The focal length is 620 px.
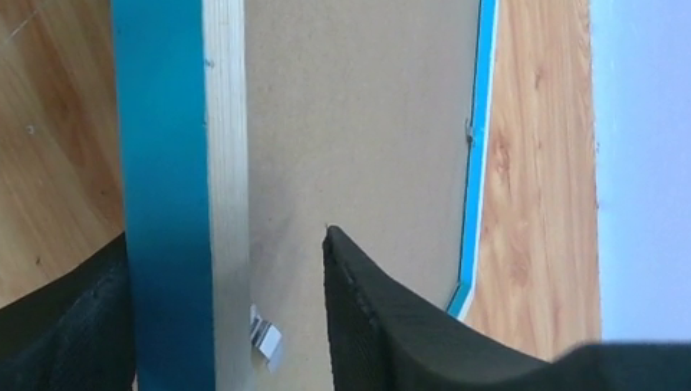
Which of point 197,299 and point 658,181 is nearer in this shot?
point 197,299

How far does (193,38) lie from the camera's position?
96 mm

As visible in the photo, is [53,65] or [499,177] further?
[499,177]

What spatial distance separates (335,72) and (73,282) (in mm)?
104

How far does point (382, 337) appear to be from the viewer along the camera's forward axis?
0.084 metres

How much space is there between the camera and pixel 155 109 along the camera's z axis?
10.1cm

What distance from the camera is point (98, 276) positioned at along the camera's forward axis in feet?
0.339

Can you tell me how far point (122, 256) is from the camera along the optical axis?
0.115 metres

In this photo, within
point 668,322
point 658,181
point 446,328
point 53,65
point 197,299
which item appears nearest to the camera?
point 446,328

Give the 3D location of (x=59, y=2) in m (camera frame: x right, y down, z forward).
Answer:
(-0.106, -0.072, 0.213)

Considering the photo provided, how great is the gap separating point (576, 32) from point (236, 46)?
48.2 centimetres

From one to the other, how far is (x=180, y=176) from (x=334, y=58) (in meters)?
0.088

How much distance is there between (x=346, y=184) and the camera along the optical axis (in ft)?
0.661

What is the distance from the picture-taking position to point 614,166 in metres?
0.636

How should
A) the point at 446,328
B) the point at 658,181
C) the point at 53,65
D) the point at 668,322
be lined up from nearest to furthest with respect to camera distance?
the point at 446,328
the point at 53,65
the point at 658,181
the point at 668,322

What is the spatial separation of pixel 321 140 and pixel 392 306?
89mm

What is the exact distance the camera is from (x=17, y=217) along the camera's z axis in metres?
0.221

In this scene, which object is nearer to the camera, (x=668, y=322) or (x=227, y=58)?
(x=227, y=58)

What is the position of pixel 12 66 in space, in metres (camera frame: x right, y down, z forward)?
(-0.120, -0.046, 0.206)

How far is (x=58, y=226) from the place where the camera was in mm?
233

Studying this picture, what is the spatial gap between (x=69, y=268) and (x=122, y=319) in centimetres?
15.0

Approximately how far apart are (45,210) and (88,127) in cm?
3.7

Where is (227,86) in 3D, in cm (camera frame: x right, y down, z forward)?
(-2.0, -1.9, 10.4)
